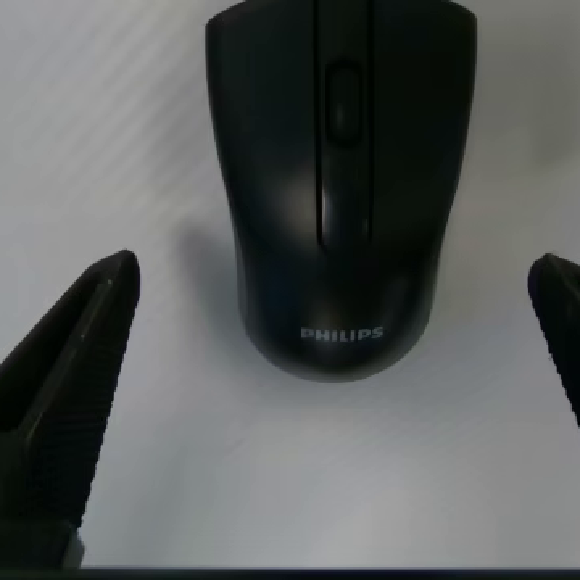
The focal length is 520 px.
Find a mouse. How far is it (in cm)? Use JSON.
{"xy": [342, 74], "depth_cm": 10.9}
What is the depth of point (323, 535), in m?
0.219
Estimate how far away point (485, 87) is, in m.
0.135
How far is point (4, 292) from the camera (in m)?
0.166
